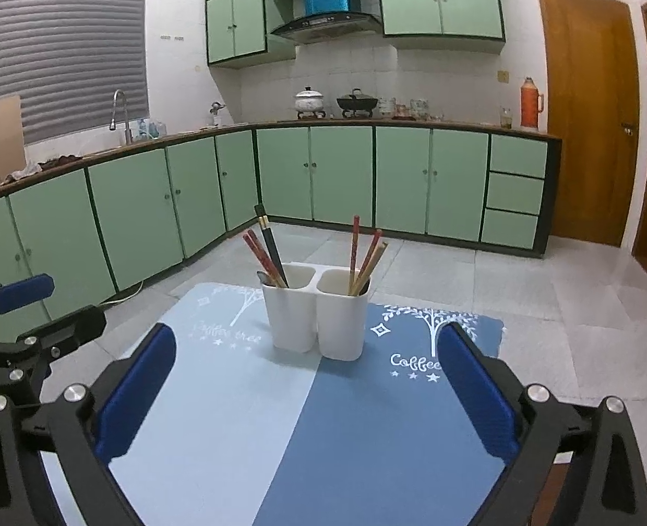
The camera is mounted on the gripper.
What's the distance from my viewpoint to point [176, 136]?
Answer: 163.2 cm
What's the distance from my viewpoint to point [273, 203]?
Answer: 246.9 cm
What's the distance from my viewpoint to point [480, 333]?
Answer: 50.2 cm
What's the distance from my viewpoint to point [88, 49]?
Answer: 128.3 cm
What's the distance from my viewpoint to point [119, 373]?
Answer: 8.0 cm
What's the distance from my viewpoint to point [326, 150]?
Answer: 208.6 cm
